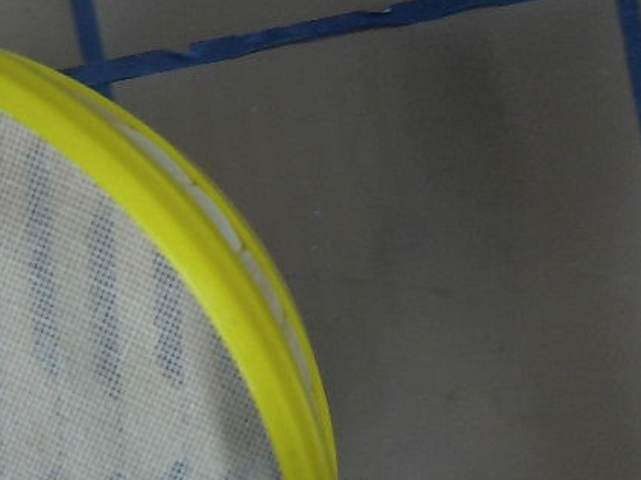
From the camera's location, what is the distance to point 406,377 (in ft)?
1.039

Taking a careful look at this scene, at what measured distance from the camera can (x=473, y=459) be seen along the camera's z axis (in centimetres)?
31.9

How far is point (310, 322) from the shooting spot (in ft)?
1.028

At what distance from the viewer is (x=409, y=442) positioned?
0.316m

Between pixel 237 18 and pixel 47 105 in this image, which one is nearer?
pixel 47 105

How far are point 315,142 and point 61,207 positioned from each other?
0.584ft

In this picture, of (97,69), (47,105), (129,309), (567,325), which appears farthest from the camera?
(567,325)

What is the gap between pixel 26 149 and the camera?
14.6 centimetres

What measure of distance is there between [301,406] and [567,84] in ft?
0.836

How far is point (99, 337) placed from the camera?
0.151 m

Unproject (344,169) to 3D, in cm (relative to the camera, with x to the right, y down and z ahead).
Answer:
(1.0, -3.1, 31.6)

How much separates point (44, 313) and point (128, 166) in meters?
0.055

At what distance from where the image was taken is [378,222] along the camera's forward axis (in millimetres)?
317

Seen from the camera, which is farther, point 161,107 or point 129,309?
point 161,107

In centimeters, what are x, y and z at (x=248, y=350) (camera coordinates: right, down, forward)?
(-1.2, 1.8, 11.5)

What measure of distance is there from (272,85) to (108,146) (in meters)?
0.208

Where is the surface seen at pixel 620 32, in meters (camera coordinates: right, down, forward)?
(0.132, -0.091, 0.328)

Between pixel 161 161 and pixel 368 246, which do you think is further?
pixel 368 246

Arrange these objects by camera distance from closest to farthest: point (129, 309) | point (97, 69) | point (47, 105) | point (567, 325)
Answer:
point (47, 105) → point (129, 309) → point (97, 69) → point (567, 325)

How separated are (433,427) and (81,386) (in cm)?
20.2

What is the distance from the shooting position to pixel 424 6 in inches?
12.58

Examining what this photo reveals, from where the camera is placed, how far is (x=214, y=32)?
0.310 meters

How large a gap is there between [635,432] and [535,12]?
193mm
